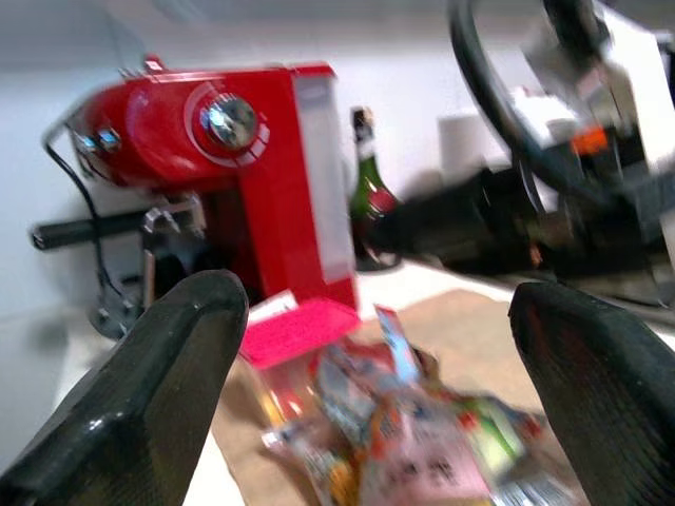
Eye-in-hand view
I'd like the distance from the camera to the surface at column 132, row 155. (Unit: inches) Approx. 14.3 in.
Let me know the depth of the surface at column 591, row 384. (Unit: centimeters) Approx. 7.0 cm.
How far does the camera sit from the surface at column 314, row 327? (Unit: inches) Approx. 12.6 in.
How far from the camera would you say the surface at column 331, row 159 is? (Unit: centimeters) Approx. 46.2 cm.
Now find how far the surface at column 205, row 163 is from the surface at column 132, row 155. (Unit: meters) Approx. 0.060 m.
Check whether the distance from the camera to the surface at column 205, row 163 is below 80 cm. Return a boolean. True
